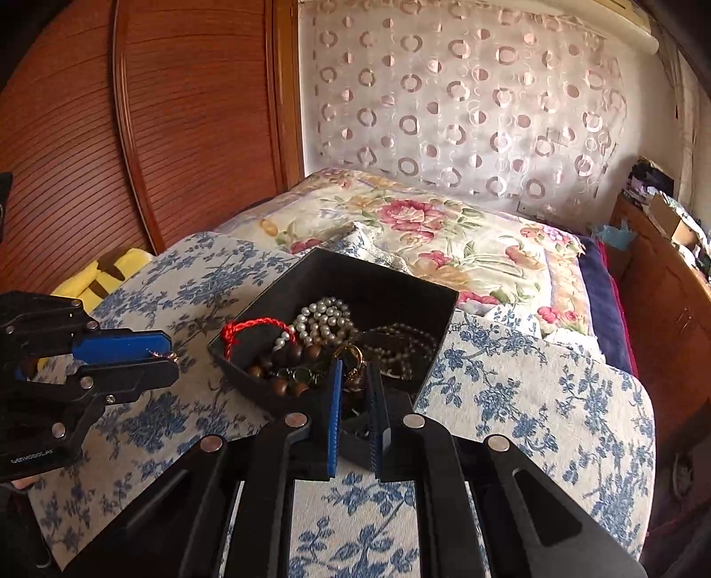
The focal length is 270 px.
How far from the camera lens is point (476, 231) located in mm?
958

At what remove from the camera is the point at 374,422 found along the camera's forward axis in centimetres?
8.0

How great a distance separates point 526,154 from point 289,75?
70.31 inches

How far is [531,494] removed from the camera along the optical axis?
4.6cm

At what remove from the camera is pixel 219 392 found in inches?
7.57

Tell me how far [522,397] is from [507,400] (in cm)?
1.6

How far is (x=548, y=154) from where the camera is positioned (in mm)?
1269

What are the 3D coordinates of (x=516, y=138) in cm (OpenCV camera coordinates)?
(106.3, -105.5, 133.2)

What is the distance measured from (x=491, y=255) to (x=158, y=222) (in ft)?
3.723

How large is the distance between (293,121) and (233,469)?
2.296m

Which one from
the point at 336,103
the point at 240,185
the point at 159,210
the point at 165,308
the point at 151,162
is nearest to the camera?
the point at 165,308

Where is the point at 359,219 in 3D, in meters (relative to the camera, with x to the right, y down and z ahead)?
(0.022, -0.307, 1.016)

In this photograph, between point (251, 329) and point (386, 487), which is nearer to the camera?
point (386, 487)

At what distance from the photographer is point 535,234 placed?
0.952 metres

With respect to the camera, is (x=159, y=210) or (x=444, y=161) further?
(x=444, y=161)

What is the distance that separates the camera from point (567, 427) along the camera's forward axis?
0.153 metres

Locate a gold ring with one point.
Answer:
(351, 356)

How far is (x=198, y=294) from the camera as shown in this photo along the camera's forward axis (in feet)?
0.919
